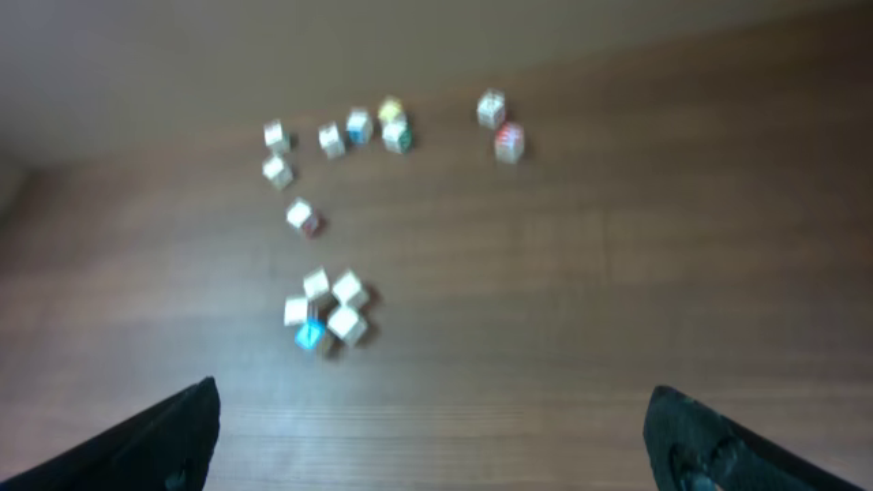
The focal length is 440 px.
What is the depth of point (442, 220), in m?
0.586
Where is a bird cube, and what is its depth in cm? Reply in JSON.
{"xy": [493, 102], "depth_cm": 63.2}
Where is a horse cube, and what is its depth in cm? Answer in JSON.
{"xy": [359, 124], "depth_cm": 68.6}
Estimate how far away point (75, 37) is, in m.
0.670
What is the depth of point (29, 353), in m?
0.651
